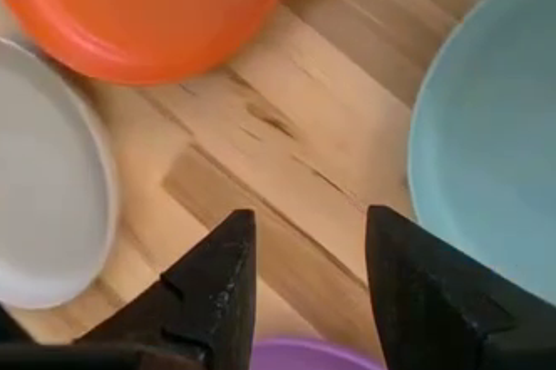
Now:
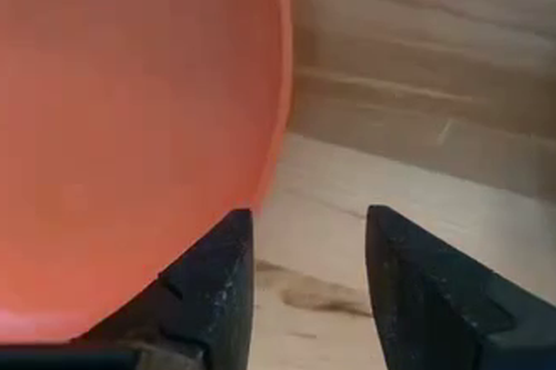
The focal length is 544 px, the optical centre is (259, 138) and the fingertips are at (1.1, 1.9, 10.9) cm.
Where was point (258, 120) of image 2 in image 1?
out of view
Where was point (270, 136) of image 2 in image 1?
[267, 0]
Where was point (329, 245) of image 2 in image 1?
[283, 85]
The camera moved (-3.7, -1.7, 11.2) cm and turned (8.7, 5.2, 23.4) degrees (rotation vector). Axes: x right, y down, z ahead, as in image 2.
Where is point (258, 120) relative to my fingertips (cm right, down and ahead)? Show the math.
Same point in image 1: out of view, so can't triangulate
Estimated depth ~ 16.1 cm
Right of the camera = (x - centre x) * depth / focal length = (258 - 259) * 16.1 / 544 = 0.0 cm
Down from the camera = (y - centre y) * depth / focal length = (120 - 138) * 16.1 / 544 = -0.5 cm
Offset = (right, down, depth) - fingertips = (0.0, -0.5, 16.1) - (1.1, 1.9, 10.9) = (-1.1, -2.4, 5.2) cm
Between the fingers? no
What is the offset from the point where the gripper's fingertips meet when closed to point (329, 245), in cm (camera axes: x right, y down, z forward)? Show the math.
Same point in image 1: (283, 85)
Lens distortion: small
Without the rotation = (283, 85) rotated by (-8.7, -5.2, -23.4) degrees = (229, 170)
Parallax in x = 229 - 329 = -100 px
Pixels from centre = 229 - 259 = -30 px
Depth = (focal length * move right - pixels from centre * move ahead) / parallax = (544 * (-3.7) - (-30) * 11.2) / (-100) = (-2012.8 - (-336)) / (-100) = -1676.8 / (-100) = 16.8 cm
Right of the camera = (x - centre x) * depth / focal length = (329 - 259) * 16.8 / 544 = 2.2 cm
Down from the camera = (y - centre y) * depth / focal length = (245 - 138) * 16.8 / 544 = 3.3 cm
Offset = (right, down, depth) - fingertips = (2.2, 3.3, 16.8) - (1.1, 1.9, 10.9) = (1.1, 1.4, 5.9) cm
Between the fingers? no
